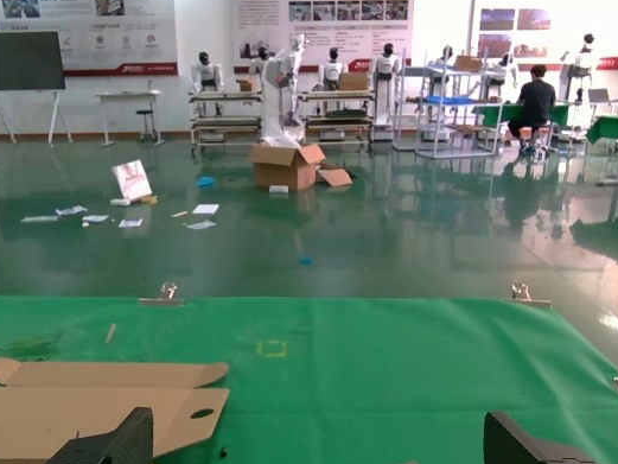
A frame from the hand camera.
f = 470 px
So how far away from us is the spot at pixel (601, 369) in this picture? Reply in plain English.
Estimated at 59cm.

Say the depth of the spot at pixel (556, 213). Reply in plain English.
Looks like 433cm.

Report the depth value at the spot at pixel (254, 217). Reply in plain English.
I'd say 395cm.

Depth estimate for the spot at pixel (484, 204), please. Reply in plain English.
Approximately 449cm.

Estimate the camera's range to the spot at pixel (350, 179). Reply in plain English.
Roughly 481cm from the viewpoint.

Find the distance between the spot at pixel (291, 161) and the camera. Reply in plain English.
The depth is 417cm.

At what distance from the camera does the spot at pixel (612, 173) appear? Reply in plain English.
Roughly 554cm.

